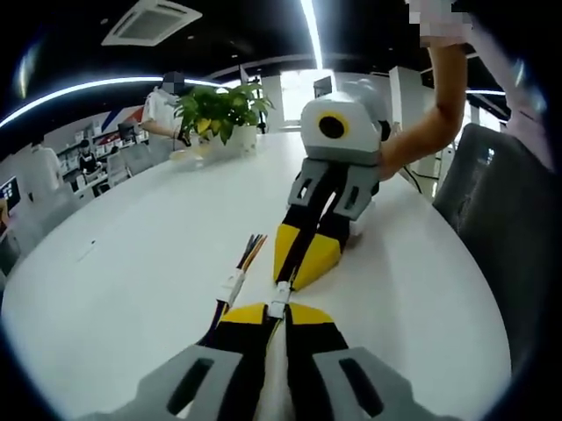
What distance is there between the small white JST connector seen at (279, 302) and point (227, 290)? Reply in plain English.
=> The Euclidean distance from the small white JST connector seen at (279, 302) to point (227, 290) measures 43 mm.
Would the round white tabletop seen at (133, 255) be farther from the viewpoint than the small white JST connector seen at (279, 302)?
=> Yes.
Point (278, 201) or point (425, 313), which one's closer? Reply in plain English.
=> Point (425, 313) and point (278, 201) differ in depth, and the closer of them is point (425, 313).
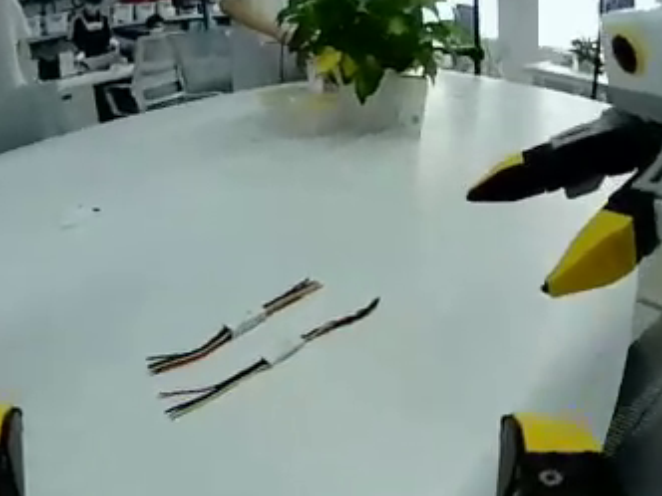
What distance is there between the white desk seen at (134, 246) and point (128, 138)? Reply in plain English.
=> The Euclidean distance from the white desk seen at (134, 246) to point (128, 138) measures 556 mm.
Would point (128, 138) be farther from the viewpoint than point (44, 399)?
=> Yes.
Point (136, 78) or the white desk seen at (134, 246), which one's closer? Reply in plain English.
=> The white desk seen at (134, 246) and point (136, 78) differ in depth, and the closer of them is the white desk seen at (134, 246).
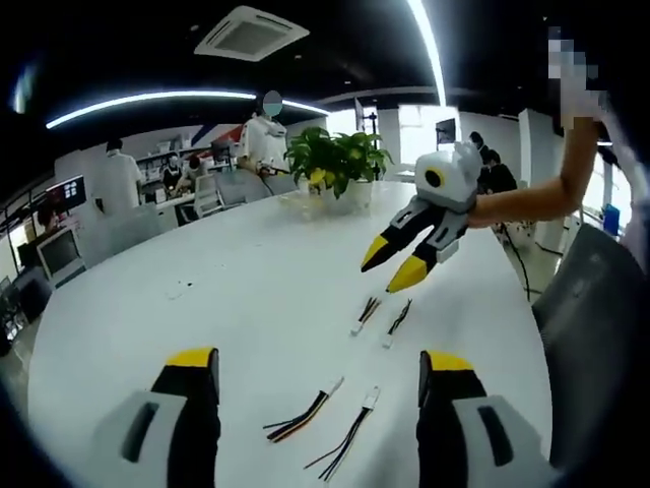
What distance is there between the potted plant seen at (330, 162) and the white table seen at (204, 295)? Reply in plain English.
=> The Euclidean distance from the potted plant seen at (330, 162) to the white table seen at (204, 295) measures 541 mm.
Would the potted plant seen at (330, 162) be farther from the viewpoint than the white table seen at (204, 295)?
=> Yes.
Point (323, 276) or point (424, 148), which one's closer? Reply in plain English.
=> Point (424, 148) and point (323, 276) differ in depth, and the closer of them is point (323, 276).
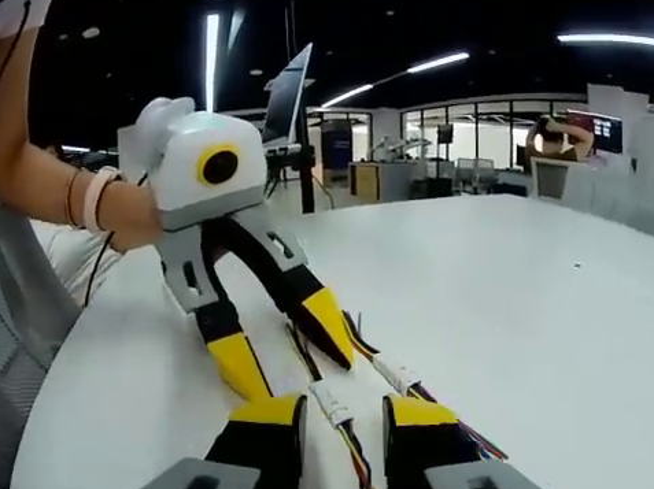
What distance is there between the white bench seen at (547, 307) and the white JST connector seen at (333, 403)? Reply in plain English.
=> The Euclidean distance from the white bench seen at (547, 307) to the white JST connector seen at (333, 403) measures 218 mm.
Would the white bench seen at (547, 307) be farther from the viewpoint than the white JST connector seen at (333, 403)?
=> Yes.
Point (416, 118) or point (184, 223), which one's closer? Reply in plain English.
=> Point (184, 223) and point (416, 118) differ in depth, and the closer of them is point (184, 223).
